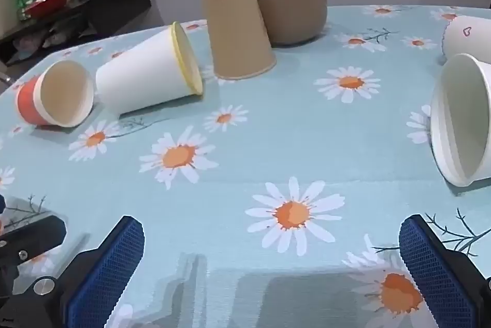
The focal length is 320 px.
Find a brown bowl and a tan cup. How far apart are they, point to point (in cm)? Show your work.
Brown bowl: pixel (292, 3), depth ≈ 31.9 cm
Tan cup: pixel (241, 47), depth ≈ 30.4 cm
Difference across the image ≈ 7.5 cm
Depth difference = 31.9 − 30.4 = 1.5 cm
Total distance = √(difference across the image² + depth difference²) = √(7.5² + 1.5²) = 7.6 cm
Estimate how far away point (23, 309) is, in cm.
5.2
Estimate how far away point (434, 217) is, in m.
0.155
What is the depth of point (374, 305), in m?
0.124
